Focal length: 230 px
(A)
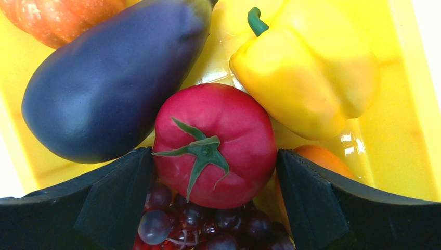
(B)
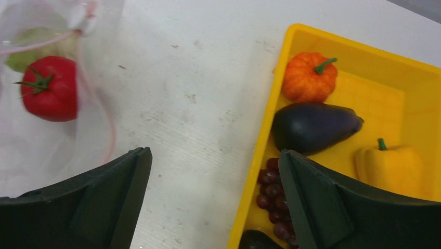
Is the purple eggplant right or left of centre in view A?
left
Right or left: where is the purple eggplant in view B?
right
